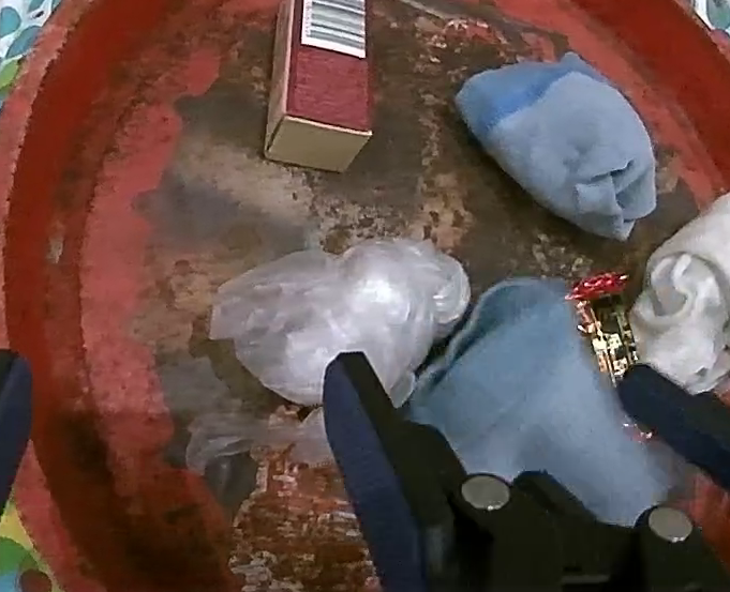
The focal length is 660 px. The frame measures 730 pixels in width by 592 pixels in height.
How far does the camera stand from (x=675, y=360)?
0.22 m

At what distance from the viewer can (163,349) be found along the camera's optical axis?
0.18 m

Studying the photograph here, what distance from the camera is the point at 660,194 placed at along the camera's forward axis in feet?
0.89

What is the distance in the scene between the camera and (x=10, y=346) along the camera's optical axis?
0.14m

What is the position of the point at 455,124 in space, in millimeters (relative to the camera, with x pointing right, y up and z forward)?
(36, 62, 241)

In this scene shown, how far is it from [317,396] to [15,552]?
0.10m

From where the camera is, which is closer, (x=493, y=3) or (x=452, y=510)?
(x=452, y=510)

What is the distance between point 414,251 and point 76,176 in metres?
0.10

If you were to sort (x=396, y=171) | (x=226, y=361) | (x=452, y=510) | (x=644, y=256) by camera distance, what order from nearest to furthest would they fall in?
(x=452, y=510)
(x=226, y=361)
(x=396, y=171)
(x=644, y=256)

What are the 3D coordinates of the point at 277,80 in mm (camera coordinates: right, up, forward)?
(-27, 69, 201)

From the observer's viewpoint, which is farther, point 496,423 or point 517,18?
point 517,18

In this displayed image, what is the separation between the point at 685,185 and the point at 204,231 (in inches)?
8.61

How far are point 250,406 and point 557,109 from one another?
140 mm

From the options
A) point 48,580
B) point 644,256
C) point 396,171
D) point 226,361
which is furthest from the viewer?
point 644,256

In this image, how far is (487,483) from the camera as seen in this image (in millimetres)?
90

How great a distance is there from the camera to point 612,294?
0.735 feet

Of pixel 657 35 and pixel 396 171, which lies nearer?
pixel 396 171

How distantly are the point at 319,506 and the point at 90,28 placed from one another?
0.16 m

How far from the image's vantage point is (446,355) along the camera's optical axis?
0.618ft

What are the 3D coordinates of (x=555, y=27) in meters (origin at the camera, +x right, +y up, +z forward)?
(0.094, 0.117, 0.277)

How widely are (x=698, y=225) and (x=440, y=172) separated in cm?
10.6

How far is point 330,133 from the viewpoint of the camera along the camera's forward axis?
0.636 ft

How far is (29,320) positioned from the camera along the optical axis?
159 mm
